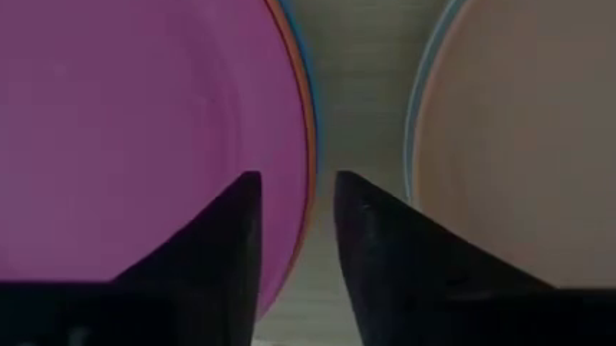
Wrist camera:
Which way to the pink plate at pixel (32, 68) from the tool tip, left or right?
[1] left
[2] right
[1] left
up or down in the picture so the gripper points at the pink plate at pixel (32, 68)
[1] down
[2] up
[2] up
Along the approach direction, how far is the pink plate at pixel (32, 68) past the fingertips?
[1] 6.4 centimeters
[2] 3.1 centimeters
[1] 6.4 centimeters
